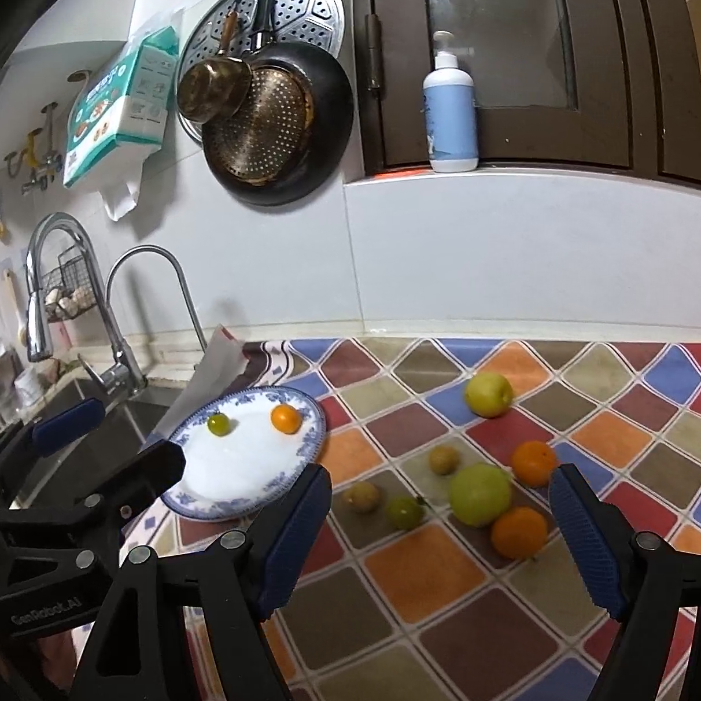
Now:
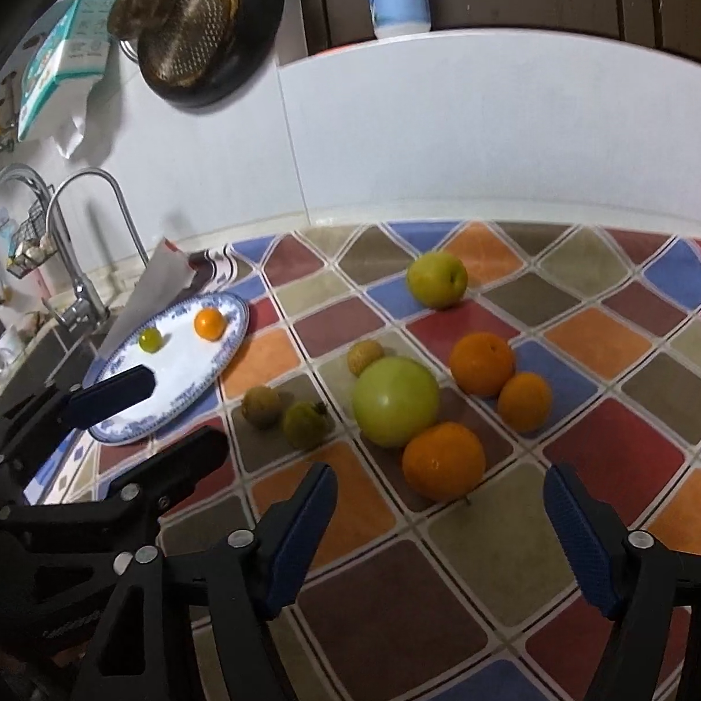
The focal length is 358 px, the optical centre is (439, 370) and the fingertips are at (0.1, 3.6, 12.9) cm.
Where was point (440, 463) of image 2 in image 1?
[516, 533]
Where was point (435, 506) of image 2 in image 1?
[512, 563]
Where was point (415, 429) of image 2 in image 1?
[497, 513]
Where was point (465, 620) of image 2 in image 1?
[543, 635]
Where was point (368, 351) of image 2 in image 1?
[448, 456]
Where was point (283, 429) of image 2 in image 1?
[385, 515]
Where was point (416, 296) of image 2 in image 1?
[472, 408]
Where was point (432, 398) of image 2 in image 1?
[508, 492]
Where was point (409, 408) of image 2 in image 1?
[493, 500]
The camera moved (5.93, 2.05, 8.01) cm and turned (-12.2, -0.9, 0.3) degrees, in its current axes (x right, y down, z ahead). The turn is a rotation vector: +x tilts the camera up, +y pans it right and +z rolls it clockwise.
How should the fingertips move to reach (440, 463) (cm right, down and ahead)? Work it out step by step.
In image 1: (516, 533)
Lens distortion: too large to triangulate
Estimated depth ≈ 15.8 cm
Right of the camera = (x - centre x) * depth / focal length = (440 - 439) * 15.8 / 358 = 0.0 cm
Down from the camera = (y - centre y) * depth / focal length = (463 - 370) * 15.8 / 358 = 4.1 cm
Offset = (right, down, depth) - fingertips = (0.0, 4.1, 15.8) - (0.1, 3.6, 12.9) = (-0.1, 0.5, 2.9) cm
Between the fingers? no
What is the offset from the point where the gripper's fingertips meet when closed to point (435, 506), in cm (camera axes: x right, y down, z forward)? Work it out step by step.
In image 1: (512, 563)
Lens distortion: too large to triangulate
Estimated depth ≈ 17.4 cm
Right of the camera ≈ -0.2 cm
Down from the camera ≈ 7.0 cm
Offset = (right, down, depth) - fingertips = (-0.2, 7.0, 17.4) - (0.1, 3.6, 12.9) = (-0.3, 3.4, 4.5) cm
Between the fingers? no
